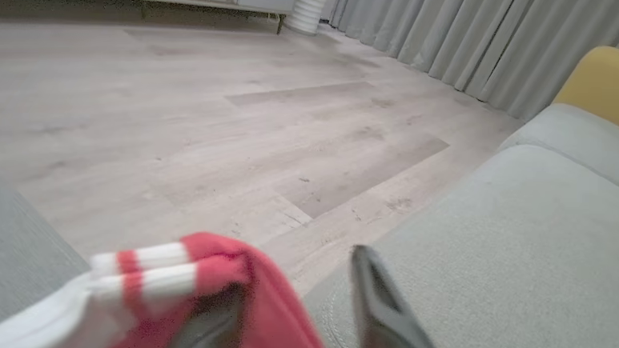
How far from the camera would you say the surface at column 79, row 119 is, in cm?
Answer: Approximately 118.3 centimeters
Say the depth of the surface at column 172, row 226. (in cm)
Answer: Approximately 92.1 centimeters
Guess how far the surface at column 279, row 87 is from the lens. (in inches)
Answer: Approximately 77.7 inches
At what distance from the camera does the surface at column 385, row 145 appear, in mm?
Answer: Approximately 1775 millimeters
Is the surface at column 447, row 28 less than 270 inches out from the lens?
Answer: Yep
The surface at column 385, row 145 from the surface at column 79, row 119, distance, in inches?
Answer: Approximately 46.4 inches
